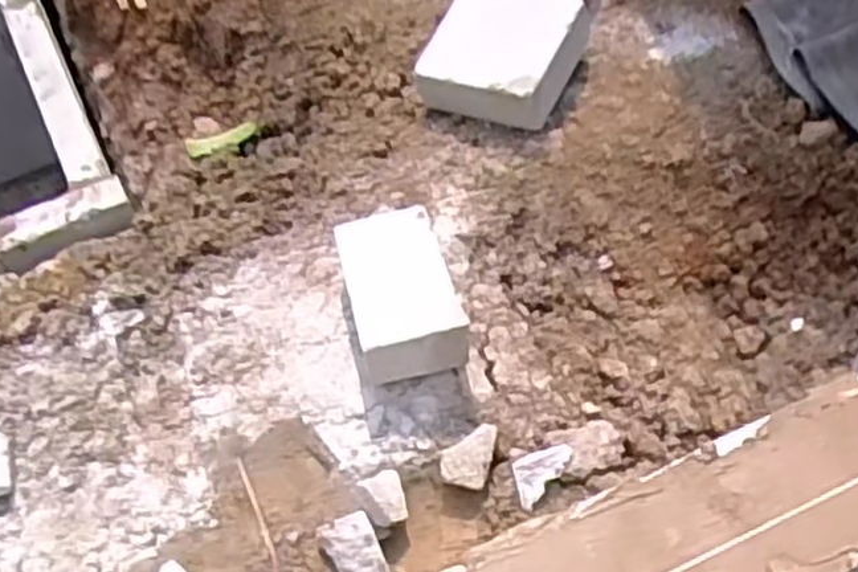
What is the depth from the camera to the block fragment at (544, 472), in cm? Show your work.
Edges: (569, 445), (519, 503)
True span across the view ≈ 8.5 cm
Span in the image = √((569 - 519)² + (503 - 445)²) = 77 px
Focal length ≈ 930 px
Depth = focal length × true span / span in the image = 930 × 8.5 / 77 = 102.7 cm
